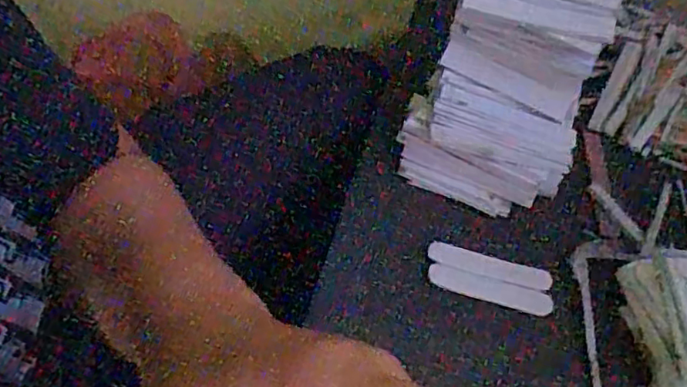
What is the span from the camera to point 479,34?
439 millimetres

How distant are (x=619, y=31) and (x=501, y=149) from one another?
0.713ft

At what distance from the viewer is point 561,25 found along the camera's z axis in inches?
16.37

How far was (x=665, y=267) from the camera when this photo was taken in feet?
1.286

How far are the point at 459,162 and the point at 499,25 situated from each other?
10.4 centimetres

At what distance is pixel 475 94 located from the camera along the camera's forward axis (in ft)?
1.471

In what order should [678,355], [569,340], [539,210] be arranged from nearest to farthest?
[678,355], [569,340], [539,210]

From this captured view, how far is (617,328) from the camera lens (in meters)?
0.396

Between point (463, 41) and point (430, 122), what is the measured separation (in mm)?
66

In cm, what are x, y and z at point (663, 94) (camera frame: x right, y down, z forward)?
(28.7, -8.8, 52.1)

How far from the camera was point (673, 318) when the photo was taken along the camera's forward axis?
376 mm

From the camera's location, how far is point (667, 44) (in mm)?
539

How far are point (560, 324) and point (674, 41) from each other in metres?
0.309

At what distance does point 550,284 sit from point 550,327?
3.1 centimetres

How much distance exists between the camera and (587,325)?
40.6 centimetres

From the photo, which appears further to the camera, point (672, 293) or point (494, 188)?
point (494, 188)

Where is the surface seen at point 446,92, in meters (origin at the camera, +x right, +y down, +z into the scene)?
(0.078, -0.075, 0.445)

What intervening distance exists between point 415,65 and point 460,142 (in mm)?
68

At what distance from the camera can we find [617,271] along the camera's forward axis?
0.409 metres

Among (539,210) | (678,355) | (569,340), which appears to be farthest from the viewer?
(539,210)

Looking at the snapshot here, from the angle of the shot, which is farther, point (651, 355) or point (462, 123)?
point (462, 123)

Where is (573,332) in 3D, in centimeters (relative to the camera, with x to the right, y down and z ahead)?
(16.0, 9.6, 40.8)

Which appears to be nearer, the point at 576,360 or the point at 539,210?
the point at 576,360
